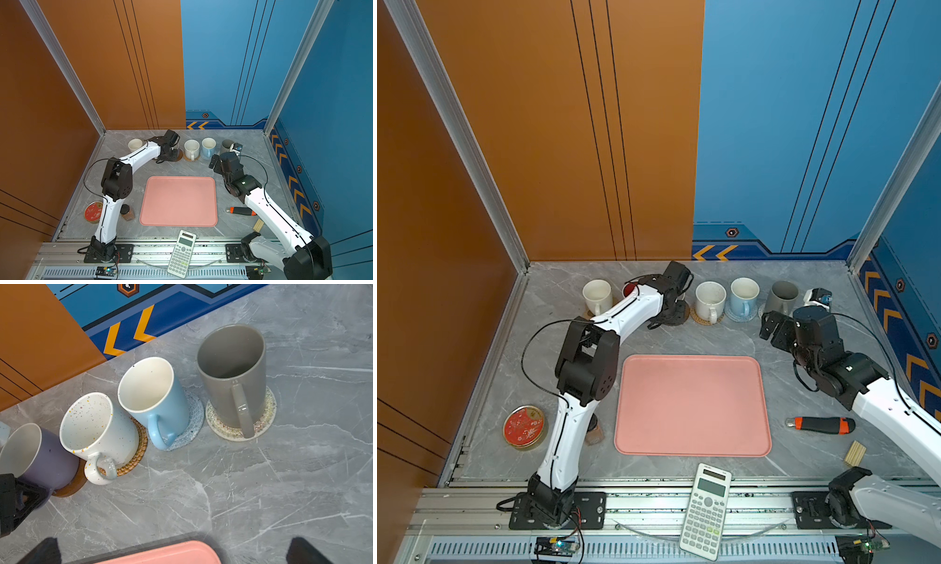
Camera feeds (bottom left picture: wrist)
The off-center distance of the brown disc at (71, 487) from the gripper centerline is 17.8 centimetres left.
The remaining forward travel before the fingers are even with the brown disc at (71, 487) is 24.1 centimetres.
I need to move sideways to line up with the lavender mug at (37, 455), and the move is 19.5 centimetres left.
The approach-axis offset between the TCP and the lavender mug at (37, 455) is 20.7 centimetres.
